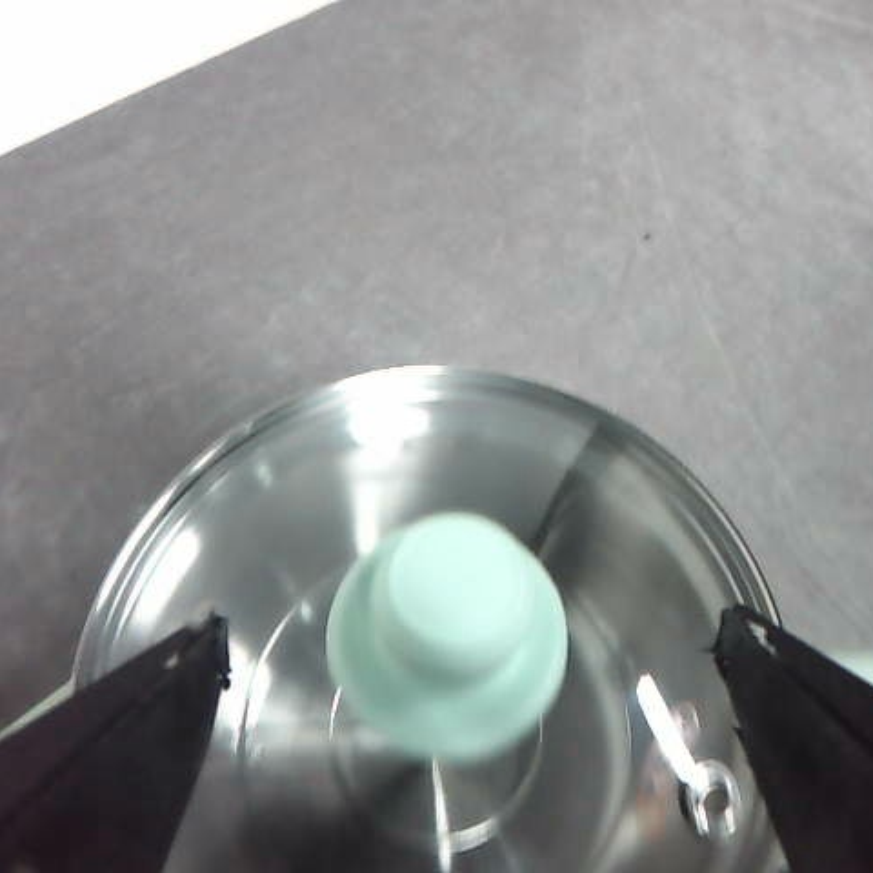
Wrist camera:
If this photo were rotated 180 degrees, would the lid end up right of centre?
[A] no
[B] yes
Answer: [B]
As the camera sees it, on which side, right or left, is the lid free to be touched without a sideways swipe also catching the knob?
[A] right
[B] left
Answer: [B]
